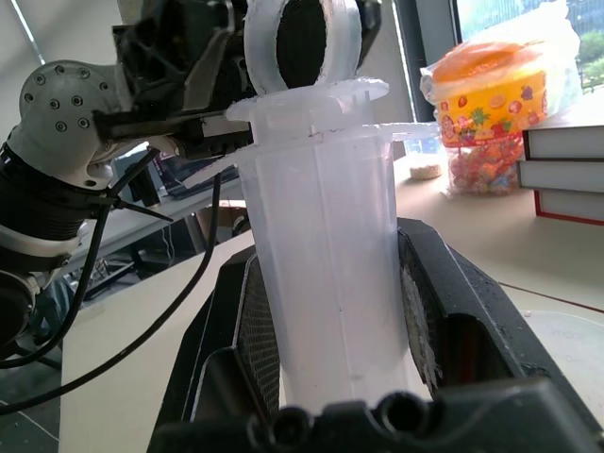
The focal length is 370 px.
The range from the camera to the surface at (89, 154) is 20 cm.
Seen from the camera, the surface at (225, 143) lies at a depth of 21 cm.
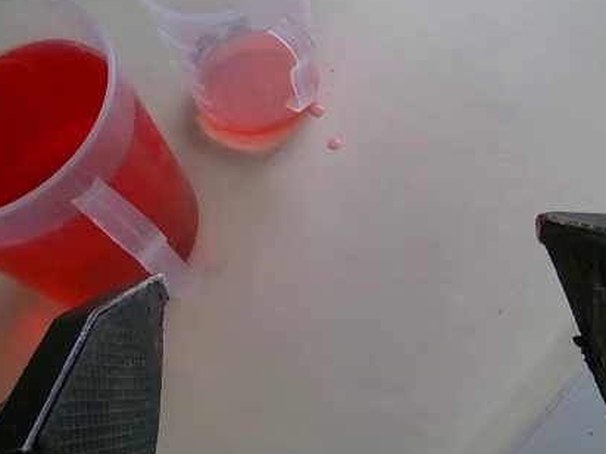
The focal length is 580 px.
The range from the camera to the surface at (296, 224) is 26 cm.
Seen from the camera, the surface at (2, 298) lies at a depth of 25 cm.
